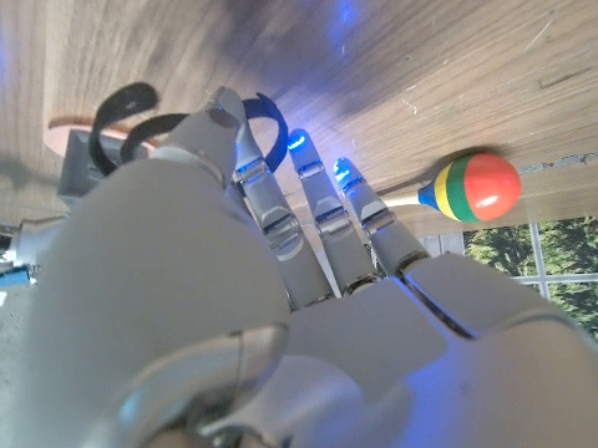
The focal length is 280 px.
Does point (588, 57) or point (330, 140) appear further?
point (330, 140)

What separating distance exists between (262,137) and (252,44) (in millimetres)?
89

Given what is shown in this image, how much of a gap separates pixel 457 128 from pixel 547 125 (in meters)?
0.064

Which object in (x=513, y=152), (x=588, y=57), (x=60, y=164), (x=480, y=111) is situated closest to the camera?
(x=588, y=57)

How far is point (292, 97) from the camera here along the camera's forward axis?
18.8 centimetres

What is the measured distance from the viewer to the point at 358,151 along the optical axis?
0.251 meters

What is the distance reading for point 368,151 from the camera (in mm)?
250

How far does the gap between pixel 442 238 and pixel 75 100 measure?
59.7 centimetres

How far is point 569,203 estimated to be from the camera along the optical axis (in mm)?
359

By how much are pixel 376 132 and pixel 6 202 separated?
56.3cm

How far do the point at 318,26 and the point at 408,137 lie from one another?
4.81 inches

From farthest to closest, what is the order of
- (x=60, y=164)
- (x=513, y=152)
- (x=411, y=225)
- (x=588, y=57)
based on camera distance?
(x=411, y=225), (x=60, y=164), (x=513, y=152), (x=588, y=57)

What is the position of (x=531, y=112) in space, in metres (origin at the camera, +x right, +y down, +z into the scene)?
(0.162, -0.071, 0.188)

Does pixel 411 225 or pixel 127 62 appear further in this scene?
pixel 411 225

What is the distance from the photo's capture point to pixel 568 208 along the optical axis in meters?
0.374

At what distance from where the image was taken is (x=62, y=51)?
0.531ft

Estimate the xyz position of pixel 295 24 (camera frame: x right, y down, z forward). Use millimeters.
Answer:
(-1, -89, 137)

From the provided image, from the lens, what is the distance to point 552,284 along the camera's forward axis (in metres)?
0.429

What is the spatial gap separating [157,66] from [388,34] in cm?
12.9

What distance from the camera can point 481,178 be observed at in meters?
0.221

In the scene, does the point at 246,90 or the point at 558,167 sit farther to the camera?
the point at 558,167

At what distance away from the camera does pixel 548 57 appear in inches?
5.75

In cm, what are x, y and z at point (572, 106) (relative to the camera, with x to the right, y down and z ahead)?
(18.3, -7.2, 18.0)
